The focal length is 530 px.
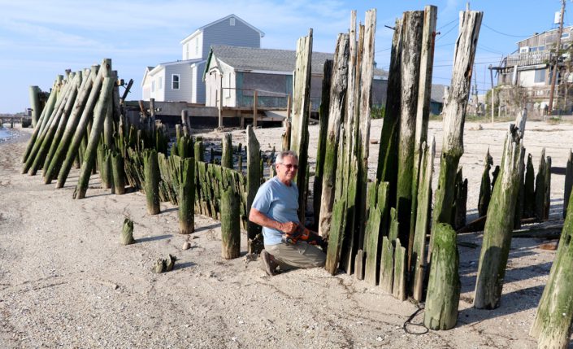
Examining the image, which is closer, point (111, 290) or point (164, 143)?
point (111, 290)

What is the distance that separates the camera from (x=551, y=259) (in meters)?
4.99

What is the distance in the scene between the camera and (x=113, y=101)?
429 inches

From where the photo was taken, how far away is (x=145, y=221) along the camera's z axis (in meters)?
7.29

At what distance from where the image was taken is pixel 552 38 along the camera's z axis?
44.1m

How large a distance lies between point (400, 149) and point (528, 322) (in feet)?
5.74

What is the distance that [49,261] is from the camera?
5.74 metres

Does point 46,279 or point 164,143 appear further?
point 164,143

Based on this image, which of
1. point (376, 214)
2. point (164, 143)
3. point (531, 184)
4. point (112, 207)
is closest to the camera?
point (376, 214)

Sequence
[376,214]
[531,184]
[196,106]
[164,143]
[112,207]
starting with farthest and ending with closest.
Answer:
[196,106] > [164,143] > [112,207] > [531,184] > [376,214]

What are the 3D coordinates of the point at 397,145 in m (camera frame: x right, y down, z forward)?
(1.02, -0.27, 4.93)

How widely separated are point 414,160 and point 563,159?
373 inches

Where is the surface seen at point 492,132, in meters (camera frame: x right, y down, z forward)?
(6.59, -1.35, 17.14)

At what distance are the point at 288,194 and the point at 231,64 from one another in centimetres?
2462

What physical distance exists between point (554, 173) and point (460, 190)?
5.07m

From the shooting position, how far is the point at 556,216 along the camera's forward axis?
7.05 meters

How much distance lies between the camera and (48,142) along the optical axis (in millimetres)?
11641

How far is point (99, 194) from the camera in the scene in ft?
30.5

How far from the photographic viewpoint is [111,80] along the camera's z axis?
10.2 meters

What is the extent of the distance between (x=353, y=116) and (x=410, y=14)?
1016 mm

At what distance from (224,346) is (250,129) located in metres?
2.39

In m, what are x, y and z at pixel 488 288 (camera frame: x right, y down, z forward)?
(1.49, 0.84, 3.94)

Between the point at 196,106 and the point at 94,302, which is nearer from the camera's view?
the point at 94,302
